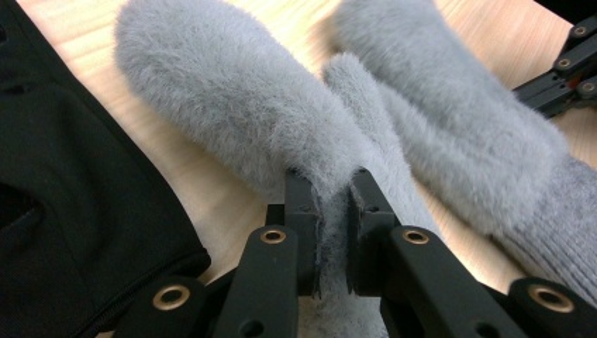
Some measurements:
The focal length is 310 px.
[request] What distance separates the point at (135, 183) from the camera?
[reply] 4.8 in.
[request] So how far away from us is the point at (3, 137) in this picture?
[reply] 4.8 in.
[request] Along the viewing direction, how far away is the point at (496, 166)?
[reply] 6.4 in.
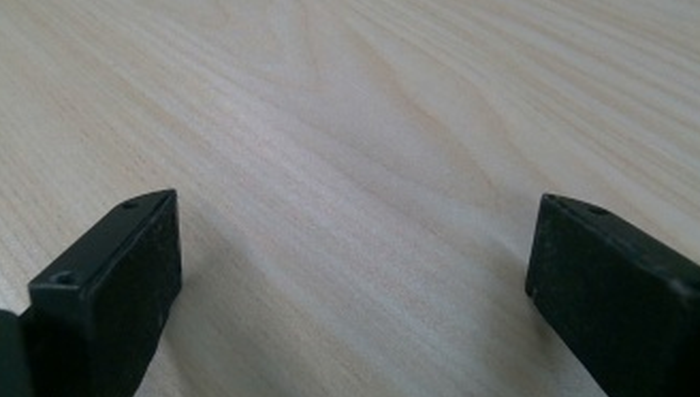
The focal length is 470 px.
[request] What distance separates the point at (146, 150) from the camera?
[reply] 4.6 in.
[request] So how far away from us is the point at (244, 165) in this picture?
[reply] 4.6 in.
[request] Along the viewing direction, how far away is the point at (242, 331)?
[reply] 3.9 in.
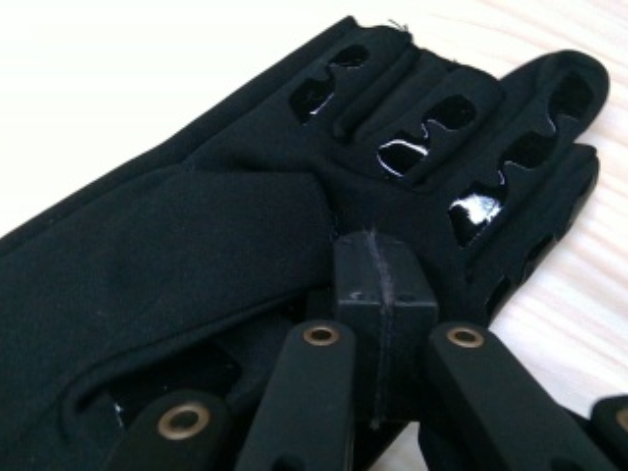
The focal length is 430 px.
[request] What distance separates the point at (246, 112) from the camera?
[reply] 5.1 in.
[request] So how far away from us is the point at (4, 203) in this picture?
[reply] 5.0 in.
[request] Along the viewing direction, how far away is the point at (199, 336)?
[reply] 3.6 in.
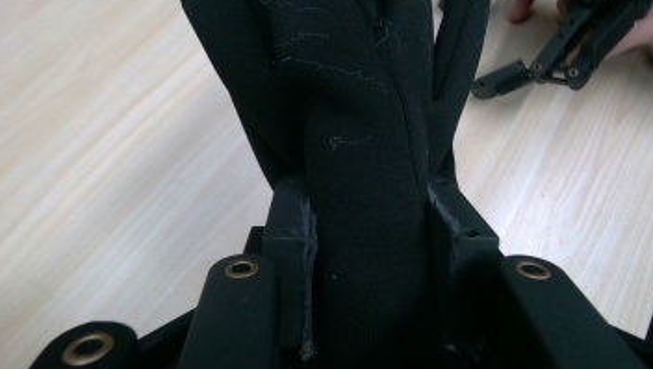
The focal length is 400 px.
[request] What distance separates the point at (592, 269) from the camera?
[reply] 10.7 in.
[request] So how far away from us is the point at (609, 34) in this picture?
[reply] 9.8 in.
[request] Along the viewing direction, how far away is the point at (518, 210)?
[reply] 11.1 in.
